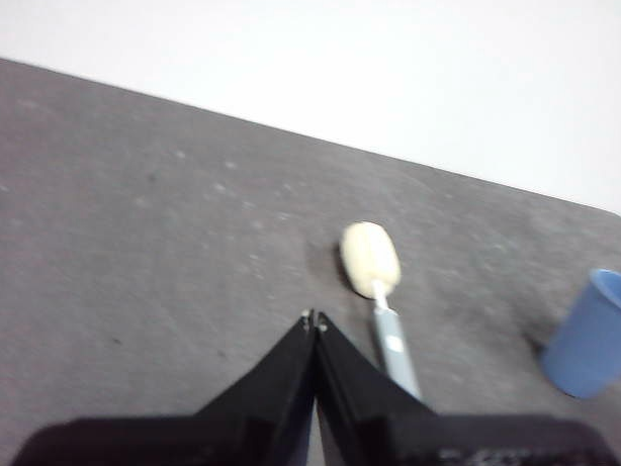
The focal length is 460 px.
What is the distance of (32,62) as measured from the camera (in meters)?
0.65

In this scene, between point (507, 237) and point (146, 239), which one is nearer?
point (146, 239)

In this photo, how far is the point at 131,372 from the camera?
298 millimetres

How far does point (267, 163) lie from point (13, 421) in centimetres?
45.7

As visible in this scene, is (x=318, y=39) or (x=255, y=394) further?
(x=318, y=39)

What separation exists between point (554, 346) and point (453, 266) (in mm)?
156

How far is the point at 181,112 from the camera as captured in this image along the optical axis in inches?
27.31

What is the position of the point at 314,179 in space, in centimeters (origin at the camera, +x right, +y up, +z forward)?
(0.5, 7.7, 65.5)

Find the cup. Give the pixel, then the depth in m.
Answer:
(592, 337), 0.410 m

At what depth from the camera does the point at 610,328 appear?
0.40m

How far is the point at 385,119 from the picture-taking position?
807mm

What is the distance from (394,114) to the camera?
2.641 ft

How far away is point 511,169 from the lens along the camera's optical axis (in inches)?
36.31

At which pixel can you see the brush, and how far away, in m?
(376,285), 0.438 m

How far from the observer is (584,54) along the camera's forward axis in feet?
2.65

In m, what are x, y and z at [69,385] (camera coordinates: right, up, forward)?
(-0.144, -0.091, 0.277)

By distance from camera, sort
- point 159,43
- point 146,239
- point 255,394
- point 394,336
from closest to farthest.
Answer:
point 255,394 → point 394,336 → point 146,239 → point 159,43

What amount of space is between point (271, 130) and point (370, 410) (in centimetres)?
70.8

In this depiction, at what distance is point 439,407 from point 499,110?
2.114 ft
